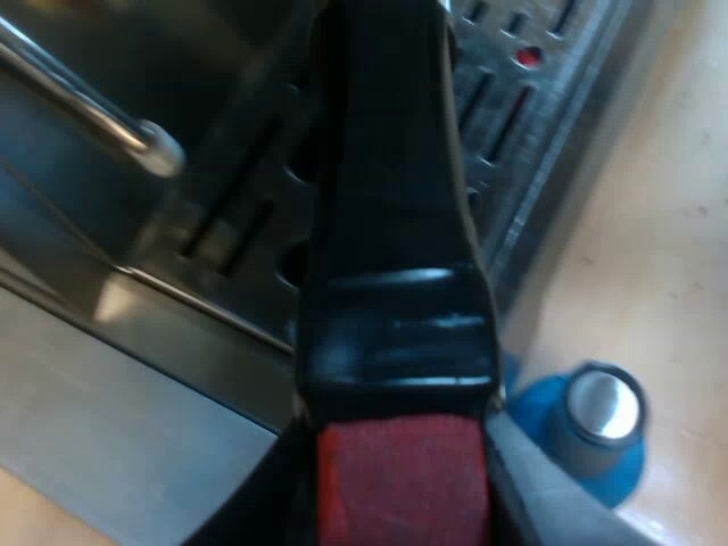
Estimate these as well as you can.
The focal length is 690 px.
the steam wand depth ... 19.1cm
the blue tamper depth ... 18.9cm
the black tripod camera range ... No black tripod visible
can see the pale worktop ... True
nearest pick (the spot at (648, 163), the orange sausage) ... Not in view
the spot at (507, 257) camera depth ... 22.6cm
